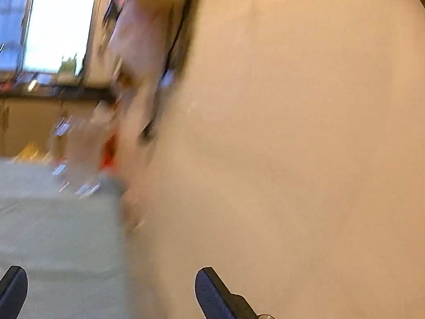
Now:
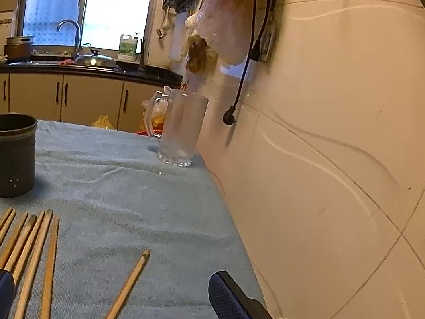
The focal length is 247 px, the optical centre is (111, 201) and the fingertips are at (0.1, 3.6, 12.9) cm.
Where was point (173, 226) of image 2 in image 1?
[55, 262]
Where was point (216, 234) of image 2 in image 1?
[99, 267]
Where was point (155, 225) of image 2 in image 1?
[37, 262]
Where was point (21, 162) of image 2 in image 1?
out of view
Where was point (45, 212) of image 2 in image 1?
out of view
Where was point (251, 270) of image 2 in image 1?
[127, 302]
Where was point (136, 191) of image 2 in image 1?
[26, 228]
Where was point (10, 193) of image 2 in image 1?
out of view
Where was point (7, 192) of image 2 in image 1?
out of view
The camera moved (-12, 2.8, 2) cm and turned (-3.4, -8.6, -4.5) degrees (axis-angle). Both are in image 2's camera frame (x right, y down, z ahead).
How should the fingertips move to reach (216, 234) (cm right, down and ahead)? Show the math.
In image 1: (99, 267)
Lens distortion: too large to triangulate
Depth ≈ 32.9 cm
Right of the camera ≈ 15.1 cm
Down from the camera ≈ 4.6 cm
From the fingertips = (right, down, depth) − fingertips = (15.1, 4.6, 32.9) − (0.1, 3.6, 12.9) = (15.0, 1.0, 20.0) cm
Between the fingers? no
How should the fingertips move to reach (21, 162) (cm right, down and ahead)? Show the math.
In image 1: out of view, so can't triangulate
Depth ≈ 31.1 cm
Right of the camera ≈ -12.0 cm
Down from the camera ≈ -5.2 cm
From the fingertips = (right, down, depth) − fingertips = (-12.0, -5.2, 31.1) − (0.1, 3.6, 12.9) = (-12.1, -8.8, 18.2) cm
Between the fingers? no
